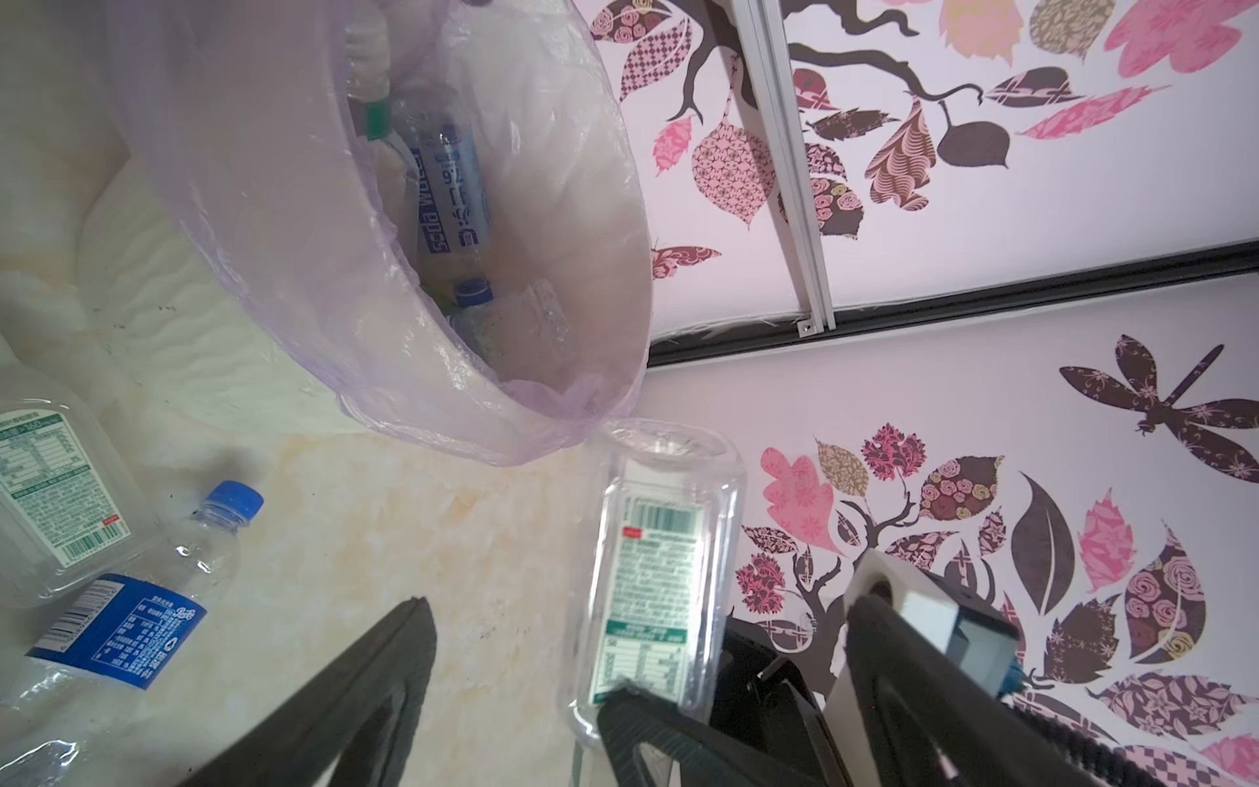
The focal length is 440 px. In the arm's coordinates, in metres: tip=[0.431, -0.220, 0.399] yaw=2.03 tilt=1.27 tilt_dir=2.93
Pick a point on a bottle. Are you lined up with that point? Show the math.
Bottle: pixel (115, 667)
Where the gripper would land if lowered straight down: (22, 595)
Gap right in the picture: about 0.030 m
Gap up in the picture: about -0.033 m
Picture right, in the arm's axes = (cos(yaw), sin(yaw)) = (cos(2.03), sin(2.03)) = (-0.443, 0.896)
Picture up, in the arm's axes = (-sin(yaw), cos(yaw)) = (-0.896, -0.443)
Move = gap right * picture right + gap up * picture up = 0.030 * (-0.443, 0.896) + (-0.033) * (-0.896, -0.443) = (0.016, 0.041) m
Goal = tip + move = (0.431, -0.220) + (0.016, 0.041) = (0.447, -0.179) m
Length of the move = sqrt(0.016^2 + 0.041^2) = 0.044 m
Lined up (within 0.02 m)? 0.044 >= 0.02, so no
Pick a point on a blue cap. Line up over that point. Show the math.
Blue cap: pixel (233, 496)
Where the gripper would land if lowered straight down: (22, 595)
Gap right in the picture: about 0.066 m
Gap up in the picture: about 0.058 m
Picture right, in the arm's axes = (cos(yaw), sin(yaw)) = (cos(2.03), sin(2.03)) = (-0.443, 0.896)
Picture up, in the arm's axes = (-sin(yaw), cos(yaw)) = (-0.896, -0.443)
Move = gap right * picture right + gap up * picture up = 0.066 * (-0.443, 0.896) + 0.058 * (-0.896, -0.443) = (-0.081, 0.033) m
Goal = tip + move = (0.431, -0.220) + (-0.081, 0.033) = (0.350, -0.187) m
Length of the move = sqrt((-0.081)^2 + 0.033^2) = 0.087 m
Lined up to begin with (within 0.02 m)? 0.087 >= 0.02, so no
